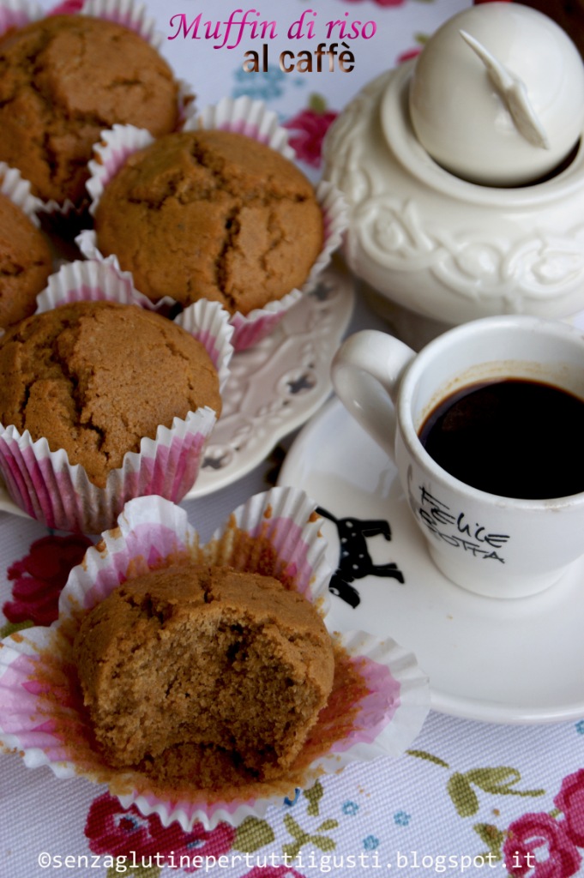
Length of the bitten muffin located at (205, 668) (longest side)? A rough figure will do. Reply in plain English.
61 mm, roughly.

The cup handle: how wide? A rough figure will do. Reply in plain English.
Something like 18 mm.

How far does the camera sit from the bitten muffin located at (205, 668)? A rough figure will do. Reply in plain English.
About 334 mm.

